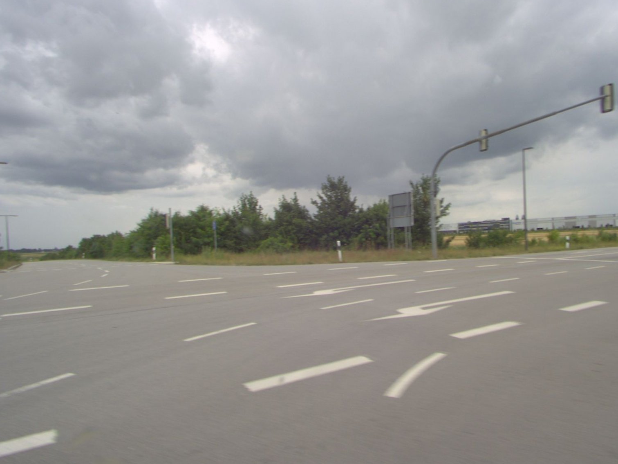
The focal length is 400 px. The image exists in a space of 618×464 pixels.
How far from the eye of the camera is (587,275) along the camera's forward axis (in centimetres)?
1219

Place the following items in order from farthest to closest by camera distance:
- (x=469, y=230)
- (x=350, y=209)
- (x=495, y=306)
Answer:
(x=350, y=209)
(x=469, y=230)
(x=495, y=306)

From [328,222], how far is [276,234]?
4850mm

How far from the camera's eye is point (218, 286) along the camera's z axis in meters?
11.9

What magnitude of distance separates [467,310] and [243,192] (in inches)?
1187

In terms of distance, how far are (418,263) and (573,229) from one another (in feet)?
106

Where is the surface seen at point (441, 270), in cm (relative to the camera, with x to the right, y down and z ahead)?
(500, 140, 1477)

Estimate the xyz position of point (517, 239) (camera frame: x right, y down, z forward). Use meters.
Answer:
(17.88, 0.58, 33.06)

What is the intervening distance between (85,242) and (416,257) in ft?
246

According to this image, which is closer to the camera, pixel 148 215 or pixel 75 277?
pixel 75 277

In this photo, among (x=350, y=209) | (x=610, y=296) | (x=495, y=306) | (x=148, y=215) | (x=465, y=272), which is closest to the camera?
(x=495, y=306)

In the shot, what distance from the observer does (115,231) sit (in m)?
59.2

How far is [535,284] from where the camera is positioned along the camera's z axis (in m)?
10.4

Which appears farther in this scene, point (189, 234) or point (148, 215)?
point (148, 215)

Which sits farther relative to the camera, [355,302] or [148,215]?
[148,215]

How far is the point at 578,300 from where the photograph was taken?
7880 mm

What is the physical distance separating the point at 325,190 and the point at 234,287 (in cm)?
2482

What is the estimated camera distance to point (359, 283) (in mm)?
11413

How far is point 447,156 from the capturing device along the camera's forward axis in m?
21.3

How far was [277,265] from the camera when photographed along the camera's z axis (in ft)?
63.8

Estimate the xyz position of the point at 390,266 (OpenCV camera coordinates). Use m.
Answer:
(3.60, 1.46, 17.29)

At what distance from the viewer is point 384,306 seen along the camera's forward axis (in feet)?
25.5

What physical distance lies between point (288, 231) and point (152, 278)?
20647 mm
